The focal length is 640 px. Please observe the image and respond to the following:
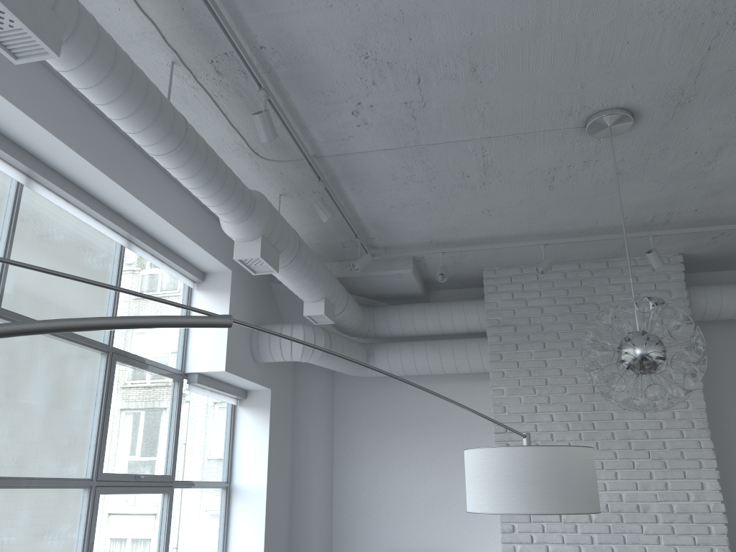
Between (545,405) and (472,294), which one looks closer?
(545,405)

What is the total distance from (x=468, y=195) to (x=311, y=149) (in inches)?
46.8

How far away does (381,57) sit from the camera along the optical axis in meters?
2.93

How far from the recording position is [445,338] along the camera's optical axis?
621cm

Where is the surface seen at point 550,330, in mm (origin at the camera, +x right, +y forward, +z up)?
(1554, 5435, -469)

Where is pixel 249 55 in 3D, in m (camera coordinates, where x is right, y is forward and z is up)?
(-0.54, 2.92, 1.01)

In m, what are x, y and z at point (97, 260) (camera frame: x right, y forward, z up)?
(-9.10, 21.44, 0.52)

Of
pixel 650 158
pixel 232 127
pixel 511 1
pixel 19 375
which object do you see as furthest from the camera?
pixel 19 375

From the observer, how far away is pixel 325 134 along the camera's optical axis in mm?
3572

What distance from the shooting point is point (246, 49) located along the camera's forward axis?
2.88 metres

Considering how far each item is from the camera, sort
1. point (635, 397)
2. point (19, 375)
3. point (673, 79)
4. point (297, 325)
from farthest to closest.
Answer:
point (19, 375) > point (297, 325) > point (673, 79) > point (635, 397)

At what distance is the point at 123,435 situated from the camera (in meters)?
32.8

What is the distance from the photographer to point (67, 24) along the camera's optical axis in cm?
209

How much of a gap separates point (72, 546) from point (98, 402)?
6922 millimetres

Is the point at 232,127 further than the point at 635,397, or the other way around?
the point at 232,127

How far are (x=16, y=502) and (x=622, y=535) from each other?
18647mm

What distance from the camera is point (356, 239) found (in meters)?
4.83

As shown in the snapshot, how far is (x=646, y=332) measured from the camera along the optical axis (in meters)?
2.85

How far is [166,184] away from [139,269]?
3380cm

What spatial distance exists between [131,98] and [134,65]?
125mm

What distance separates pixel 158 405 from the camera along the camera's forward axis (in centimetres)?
3379

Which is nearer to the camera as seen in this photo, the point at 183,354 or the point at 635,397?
the point at 635,397

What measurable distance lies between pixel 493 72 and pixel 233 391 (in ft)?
11.2
